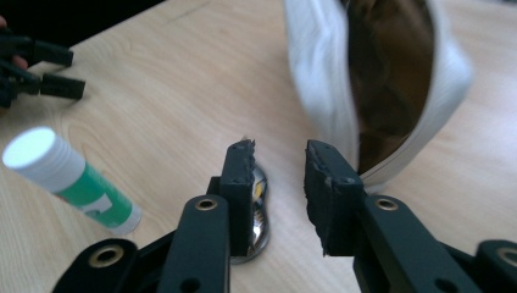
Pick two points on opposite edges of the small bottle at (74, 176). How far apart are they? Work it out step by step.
Real size ≈ 9.8 cm
Edge pixels: (15, 139), (140, 217)
Apparent size = √((140 − 15)² + (217 − 139)²) = 147 px
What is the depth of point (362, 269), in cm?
7.2
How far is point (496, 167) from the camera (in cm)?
19.7
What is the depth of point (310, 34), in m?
0.153
